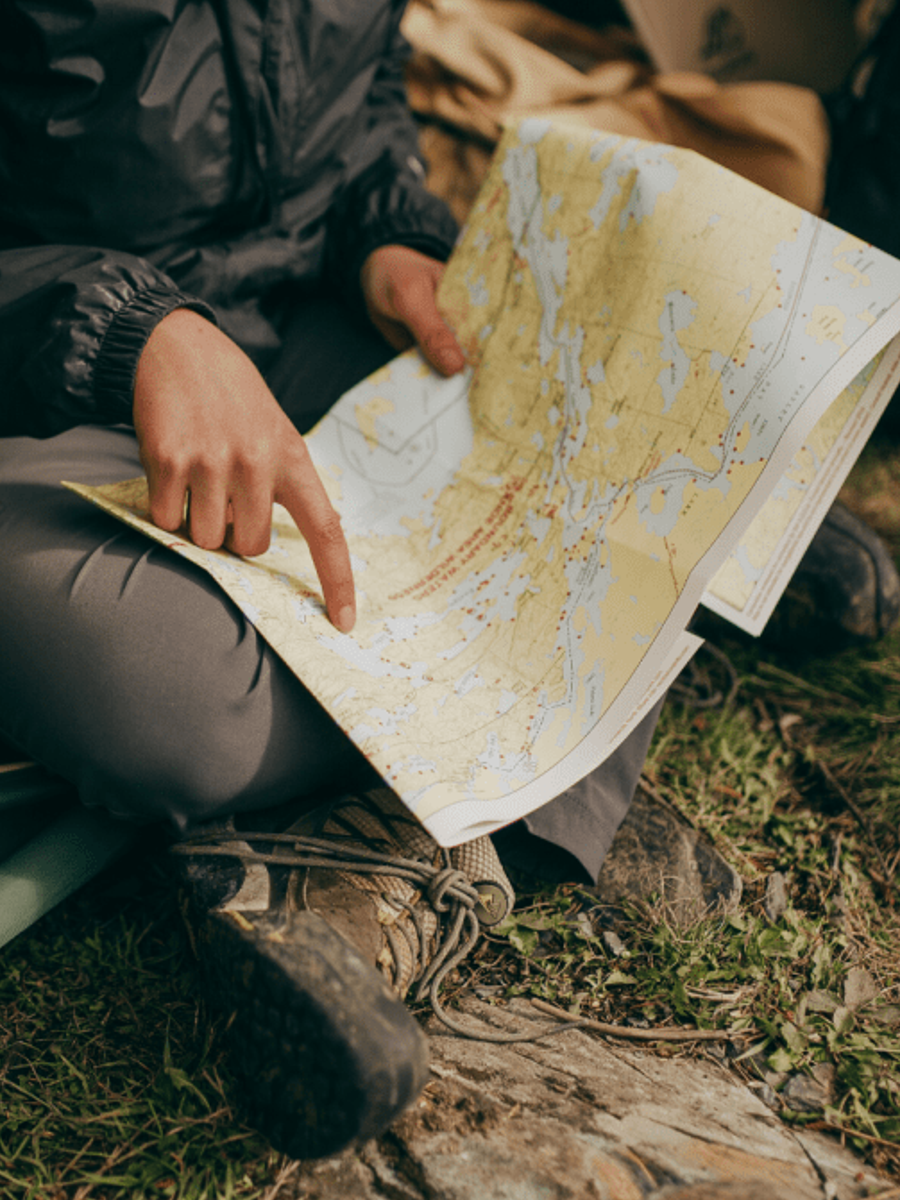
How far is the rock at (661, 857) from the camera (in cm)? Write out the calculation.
Opposite edges: (613, 839), (739, 901)
Physical span ≈ 11.2 cm
Span in the image = √((739 - 613)² + (901 - 839)²) = 140 px
Focal length ≈ 1160 px
Distance = focal length × physical span / span in the image = 1160 × 11.2 / 140 = 92.8 cm
